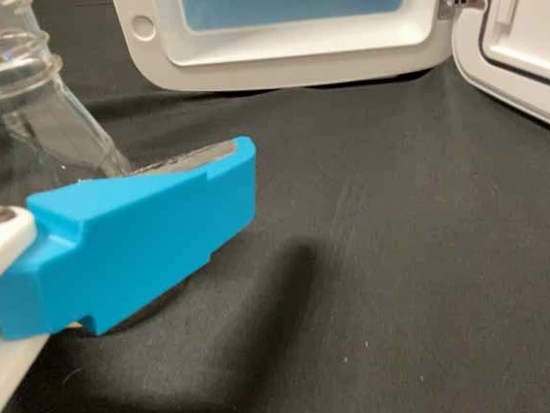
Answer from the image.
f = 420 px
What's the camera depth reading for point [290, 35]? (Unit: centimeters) 37.1 cm
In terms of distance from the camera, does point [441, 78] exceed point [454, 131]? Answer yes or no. yes
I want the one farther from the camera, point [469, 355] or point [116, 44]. point [116, 44]
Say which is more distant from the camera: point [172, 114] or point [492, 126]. point [172, 114]
